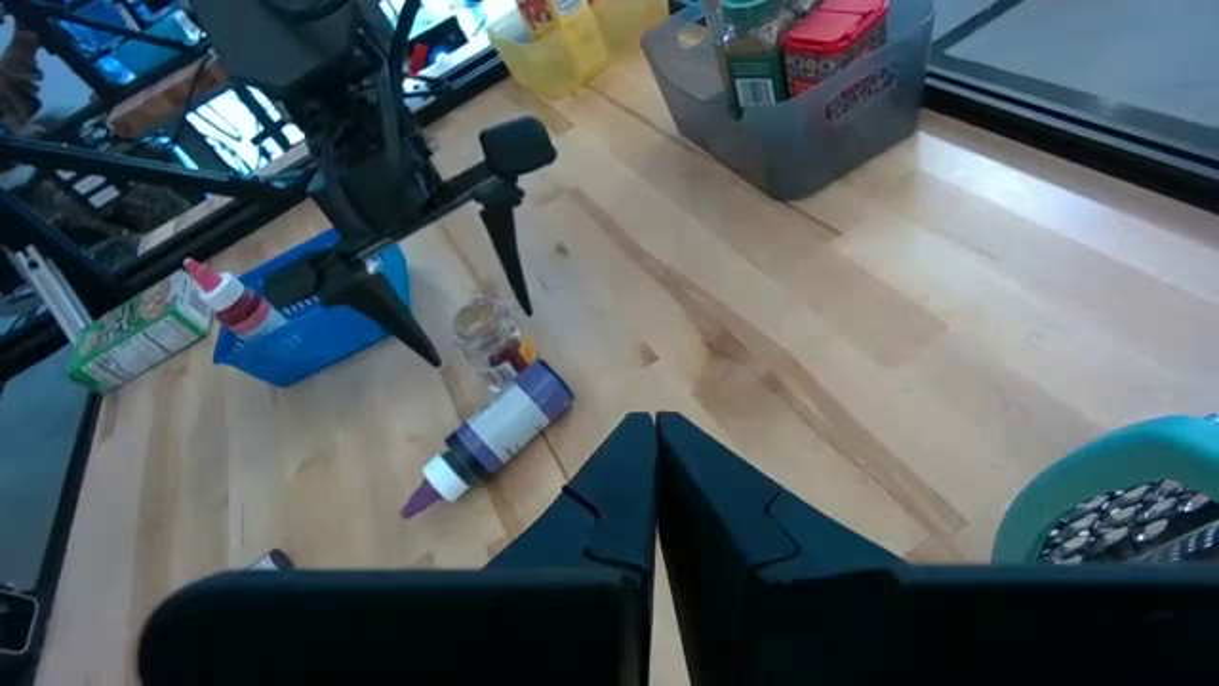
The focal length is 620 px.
The scene depth at the small jar is 0.39 meters.
Measured across, the purple-capped bottle comes to 0.03 meters.
The distance of the grey bin seen at 797,141 from the small jar seen at 498,349 is about 0.23 meters.
The scene depth at the grey bin is 0.40 meters.
The z-distance from the camera to the purple-capped bottle is 0.35 meters.
The span of the purple-capped bottle along its longest direction is 0.12 meters.
